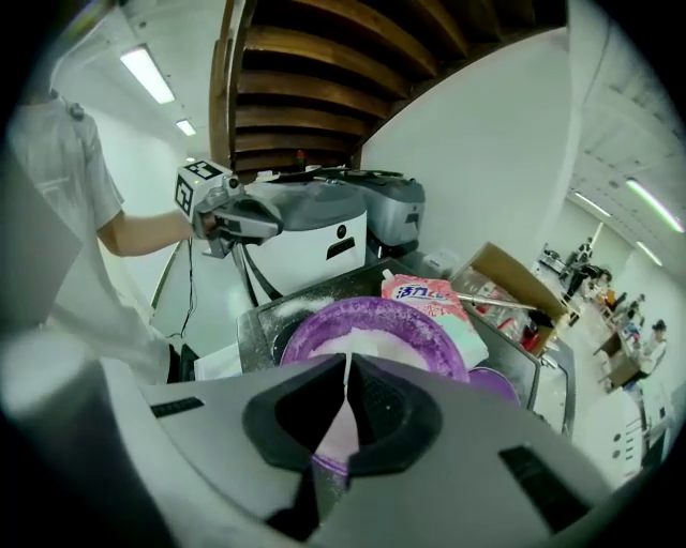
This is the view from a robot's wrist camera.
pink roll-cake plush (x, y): Not visible
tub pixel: column 407, row 321
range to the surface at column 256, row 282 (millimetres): 635
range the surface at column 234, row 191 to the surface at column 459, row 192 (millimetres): 1315
